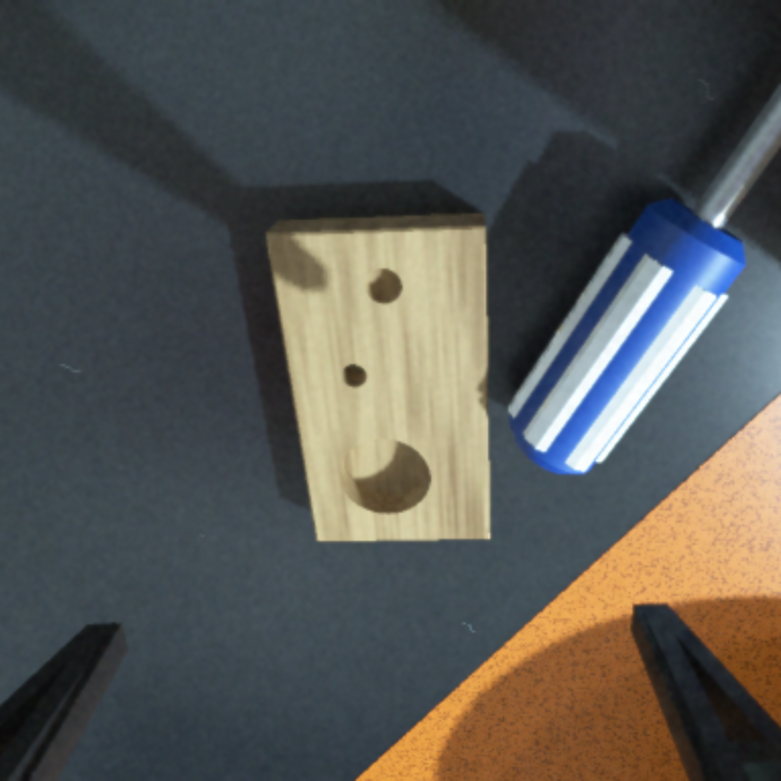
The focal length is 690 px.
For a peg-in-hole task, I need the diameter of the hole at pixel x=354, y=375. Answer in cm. 0.6cm
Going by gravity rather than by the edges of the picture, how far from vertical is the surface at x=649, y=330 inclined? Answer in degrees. 83 deg
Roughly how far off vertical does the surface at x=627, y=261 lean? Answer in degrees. 23 deg
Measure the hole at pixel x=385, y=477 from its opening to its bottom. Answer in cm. 0.8cm
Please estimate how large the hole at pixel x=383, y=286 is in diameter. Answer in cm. 0.8cm
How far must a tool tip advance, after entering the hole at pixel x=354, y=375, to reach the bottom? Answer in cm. 0.7cm
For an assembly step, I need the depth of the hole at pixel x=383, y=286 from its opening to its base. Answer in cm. 0.4cm
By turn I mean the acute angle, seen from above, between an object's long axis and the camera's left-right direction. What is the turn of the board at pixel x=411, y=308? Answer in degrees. 85 deg
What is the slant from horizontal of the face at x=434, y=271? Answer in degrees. 0 deg
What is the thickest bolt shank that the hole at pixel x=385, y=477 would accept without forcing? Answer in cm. 2.2cm
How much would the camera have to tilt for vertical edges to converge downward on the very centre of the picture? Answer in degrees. 29 deg
